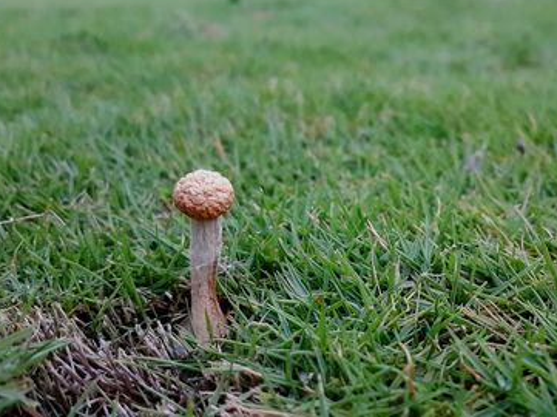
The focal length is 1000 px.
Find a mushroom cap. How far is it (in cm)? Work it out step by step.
Position in the image: (202, 195)
Endpoints: (173, 195), (232, 195)
Size in the image = 232 - 173 = 59 px
True size ~ 2.5 cm
Distance = focal length * true size / size in the image = 1000 * 2.5 / 59 = 42.4 cm
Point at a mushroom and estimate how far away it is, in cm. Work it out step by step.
Position in the image: (204, 246)
Endpoints: (202, 170), (207, 342)
Size in the image = sqrt((207 - 202)**2 + (342 - 170)**2) = 172 px
True size ~ 7.6 cm
Distance = focal length * true size / size in the image = 1000 * 7.6 / 172 = 44.2 cm
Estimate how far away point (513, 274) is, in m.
0.470
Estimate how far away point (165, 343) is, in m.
0.437
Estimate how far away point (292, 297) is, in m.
0.455
